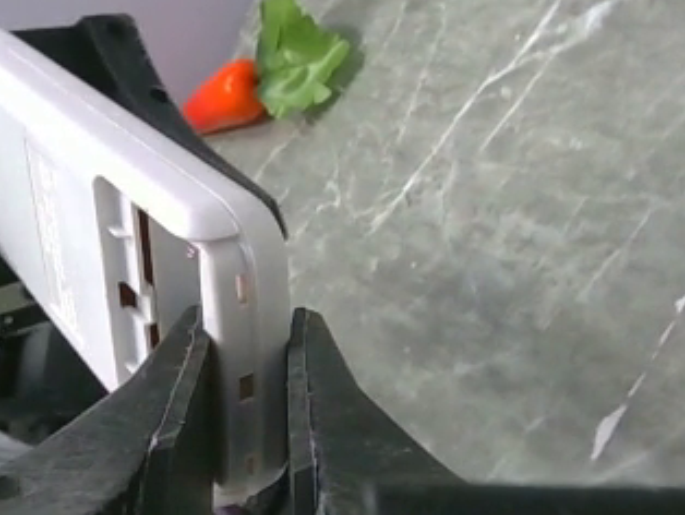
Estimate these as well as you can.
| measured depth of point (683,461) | 30 centimetres. |
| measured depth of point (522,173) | 40 centimetres. |
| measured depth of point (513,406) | 37 centimetres. |
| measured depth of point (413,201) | 47 centimetres. |
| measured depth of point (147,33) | 73 centimetres. |
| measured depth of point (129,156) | 13 centimetres. |
